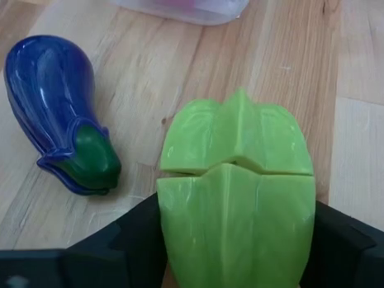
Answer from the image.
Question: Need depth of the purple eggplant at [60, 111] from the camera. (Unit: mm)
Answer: It's 102 mm away.

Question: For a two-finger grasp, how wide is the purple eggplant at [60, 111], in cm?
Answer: About 2.8 cm.

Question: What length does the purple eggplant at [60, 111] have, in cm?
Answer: Approximately 7.0 cm.

